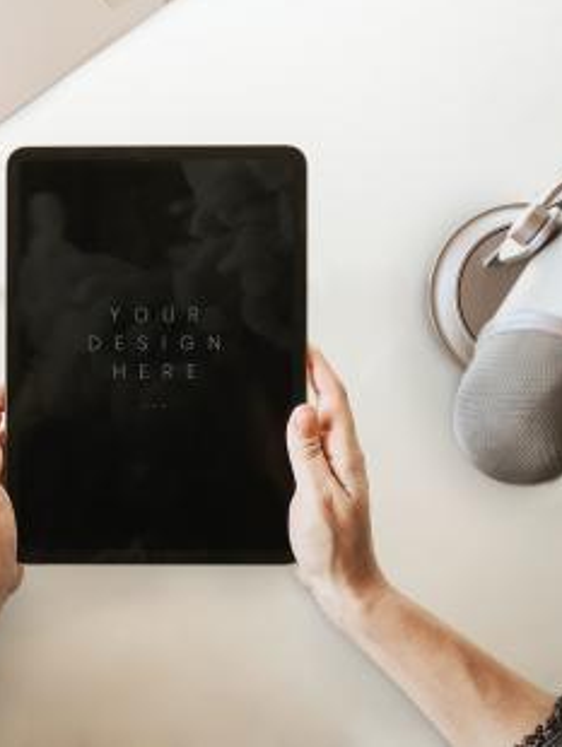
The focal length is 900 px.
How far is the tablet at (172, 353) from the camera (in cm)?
66.3
